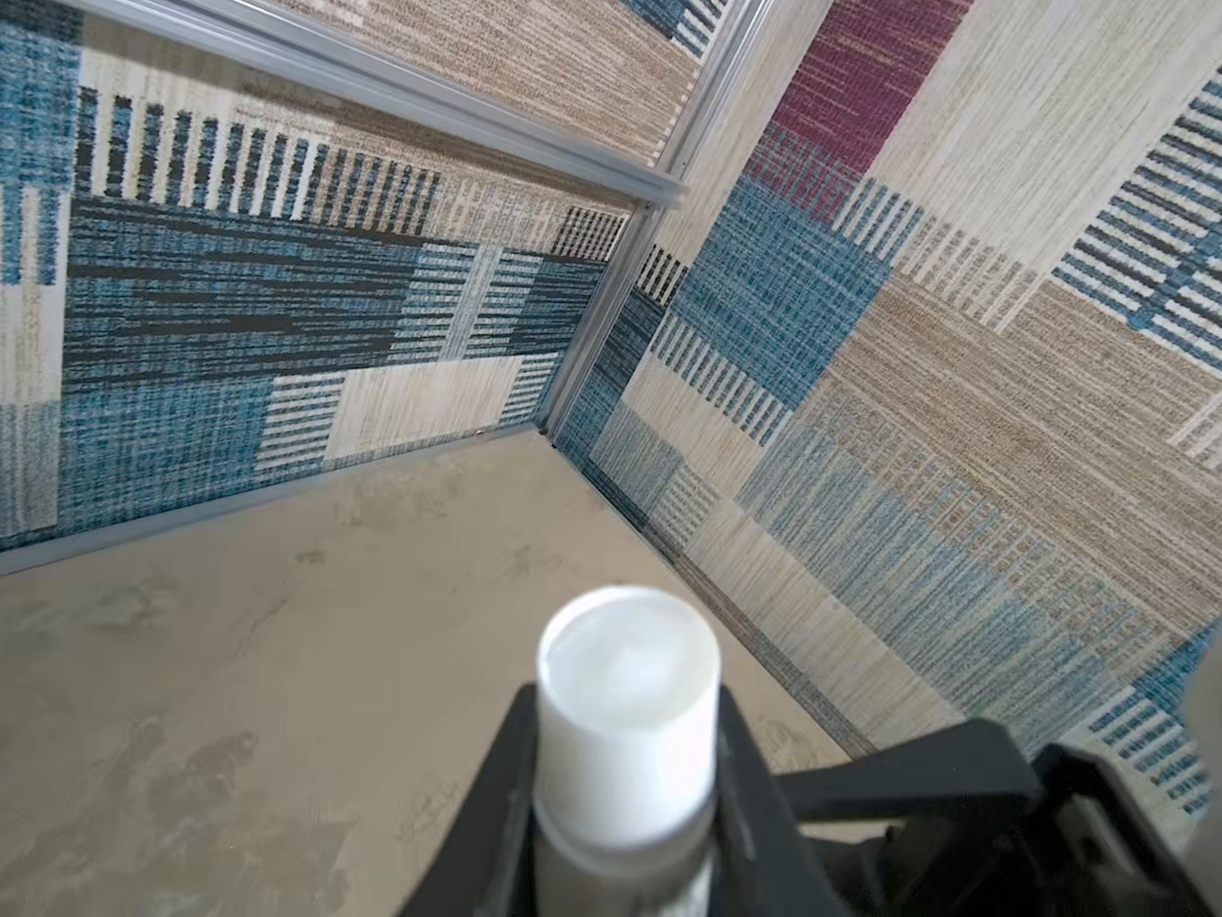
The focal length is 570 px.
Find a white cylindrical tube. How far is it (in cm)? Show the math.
Position in the image: (627, 662)
Edges: (537, 750), (715, 754)
Size in pixels = sqrt((715 - 537)^2 + (754 - 750)^2) = 178 px
Actual size: about 2.2 cm
Distance = focal length * actual size / size in pixels = 570 * 2.2 / 178 = 7.0 cm
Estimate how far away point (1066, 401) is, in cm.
54.7
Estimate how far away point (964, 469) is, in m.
0.60
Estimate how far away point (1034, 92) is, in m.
0.53
